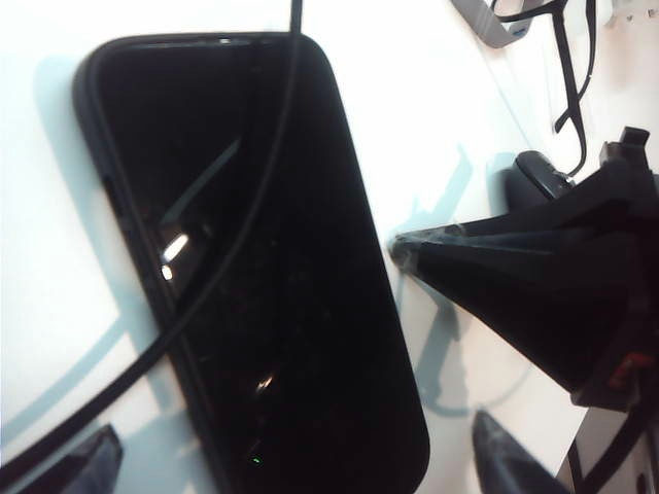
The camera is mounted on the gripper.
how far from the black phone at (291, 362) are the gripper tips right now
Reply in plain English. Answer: The straight-line distance between the gripper tips and the black phone at (291, 362) is 4.1 centimetres.
